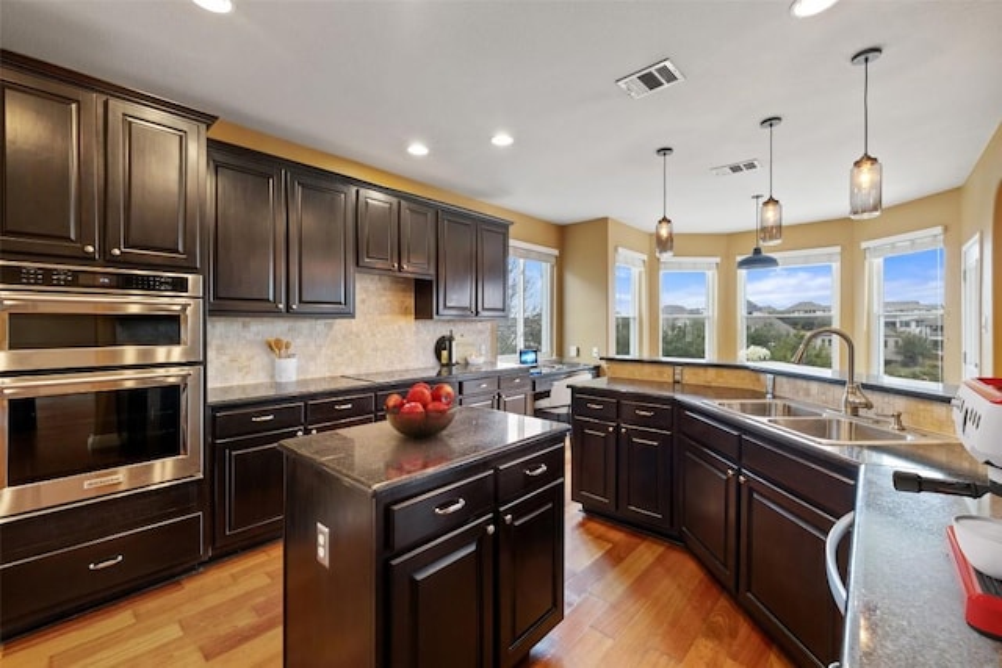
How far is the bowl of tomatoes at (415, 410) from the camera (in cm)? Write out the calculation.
Edges: (385, 410), (455, 410)
True span ~ 25.6 cm
Span in the image = 455 - 385 = 70 px
Focal length ~ 450 px
Distance from the camera = focal length * true span / span in the image = 450 * 25.6 / 70 = 164.6 cm
